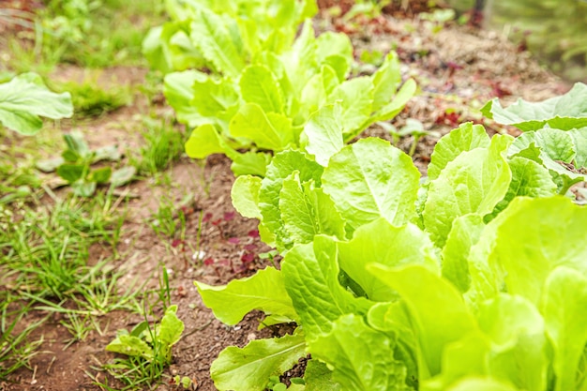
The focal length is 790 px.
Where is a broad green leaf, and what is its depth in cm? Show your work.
Location: (467, 187)
Edges: (426, 230), (510, 137)
Size in pixels = √((510 − 426)² + (230 − 137)²) = 125 px
True size ≈ 13.1 cm
Distance from the camera = focal length × true size ÷ size in pixels = 790 × 13.1 ÷ 125 = 82.8 cm
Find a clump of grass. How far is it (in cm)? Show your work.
Location: (159, 146)
Edges: (149, 174), (170, 118)
Size in pixels = √((170 − 149)² + (174 − 118)²) = 60 px
True size ≈ 9.9 cm
Distance from the camera = focal length × true size ÷ size in pixels = 790 × 9.9 ÷ 60 = 130.3 cm
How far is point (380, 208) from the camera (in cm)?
83.8
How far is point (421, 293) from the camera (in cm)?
69.8
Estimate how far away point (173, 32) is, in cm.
145.6
